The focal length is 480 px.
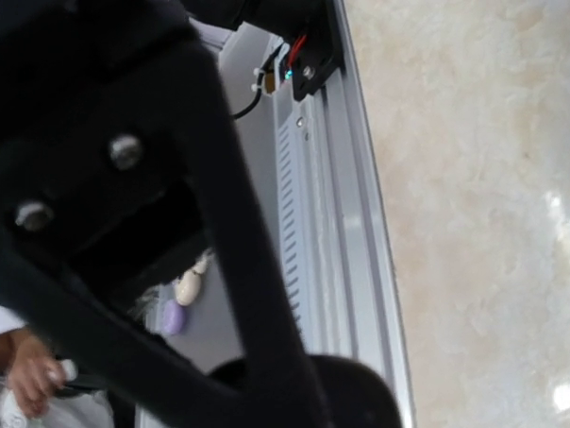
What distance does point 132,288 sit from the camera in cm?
11.6

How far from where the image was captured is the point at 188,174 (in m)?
0.089

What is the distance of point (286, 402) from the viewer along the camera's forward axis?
0.262 feet

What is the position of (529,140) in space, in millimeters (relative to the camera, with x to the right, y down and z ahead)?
(124, -38, 227)

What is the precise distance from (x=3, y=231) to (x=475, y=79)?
264 mm

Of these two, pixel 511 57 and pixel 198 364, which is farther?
pixel 198 364

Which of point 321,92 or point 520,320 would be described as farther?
point 321,92

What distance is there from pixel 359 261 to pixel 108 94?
0.863 ft

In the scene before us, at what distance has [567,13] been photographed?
217mm

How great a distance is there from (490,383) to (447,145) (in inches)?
5.45

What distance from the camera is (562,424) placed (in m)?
0.178

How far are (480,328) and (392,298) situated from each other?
0.071m

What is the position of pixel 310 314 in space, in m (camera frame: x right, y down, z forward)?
(0.020, 0.076, 0.363)

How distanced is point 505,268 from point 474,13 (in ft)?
0.536

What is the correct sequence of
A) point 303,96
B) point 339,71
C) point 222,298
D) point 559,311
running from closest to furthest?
1. point 559,311
2. point 339,71
3. point 303,96
4. point 222,298

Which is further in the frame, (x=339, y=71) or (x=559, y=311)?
(x=339, y=71)

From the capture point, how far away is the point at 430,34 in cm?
31.4

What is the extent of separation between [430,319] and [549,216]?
0.088 metres

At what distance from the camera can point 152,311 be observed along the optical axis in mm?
763

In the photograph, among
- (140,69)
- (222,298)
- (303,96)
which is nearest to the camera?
(140,69)

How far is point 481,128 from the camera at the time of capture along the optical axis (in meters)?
0.258

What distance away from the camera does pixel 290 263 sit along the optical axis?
409 millimetres

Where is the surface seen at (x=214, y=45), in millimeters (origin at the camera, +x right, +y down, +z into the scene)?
(-115, -276, 762)
